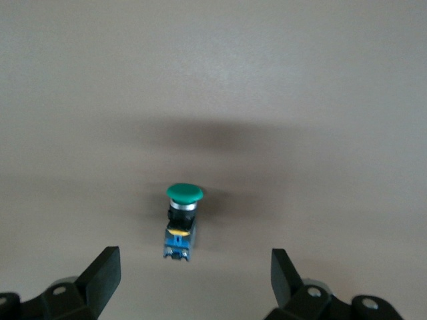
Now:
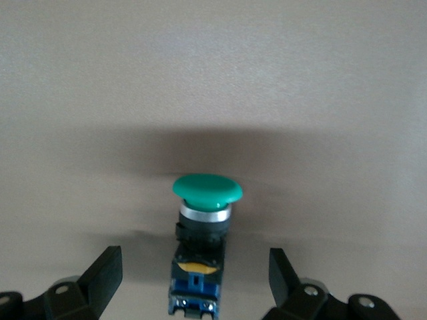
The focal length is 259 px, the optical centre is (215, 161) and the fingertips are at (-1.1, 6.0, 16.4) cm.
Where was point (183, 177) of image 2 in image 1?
[172, 186]
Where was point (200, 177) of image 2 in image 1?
[181, 186]
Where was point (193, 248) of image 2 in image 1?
[176, 222]
